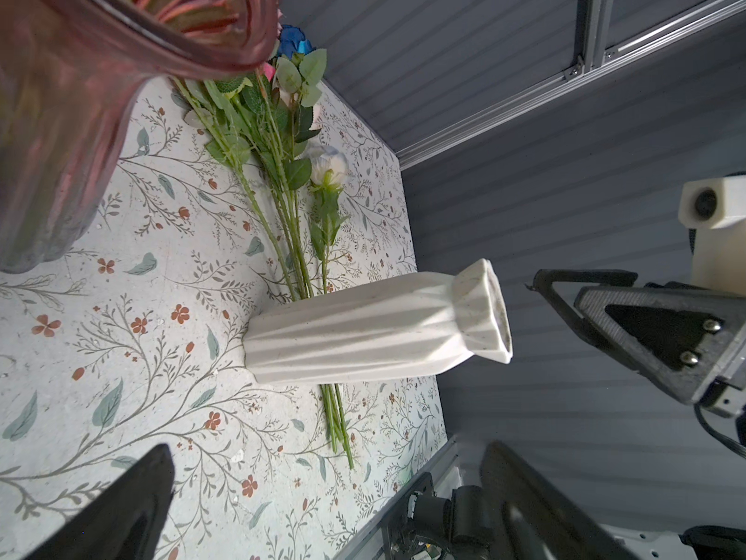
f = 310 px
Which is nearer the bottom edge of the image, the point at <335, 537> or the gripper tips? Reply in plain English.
The point at <335, 537> is nearer the bottom of the image than the gripper tips.

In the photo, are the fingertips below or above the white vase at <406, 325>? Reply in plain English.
The fingertips appear below the white vase at <406, 325> in the photo.

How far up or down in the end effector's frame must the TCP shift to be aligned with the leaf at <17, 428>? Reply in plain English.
You'd move 7.1 centimeters down.

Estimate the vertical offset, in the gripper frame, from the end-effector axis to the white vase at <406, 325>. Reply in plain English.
Move the gripper 4.2 centimeters down.

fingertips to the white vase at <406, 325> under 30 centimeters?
yes

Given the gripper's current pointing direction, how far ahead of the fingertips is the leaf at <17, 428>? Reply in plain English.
Roughly 7.2 centimeters ahead of the tips.

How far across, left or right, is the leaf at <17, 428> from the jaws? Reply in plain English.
About 18.5 centimeters to the left, I think.

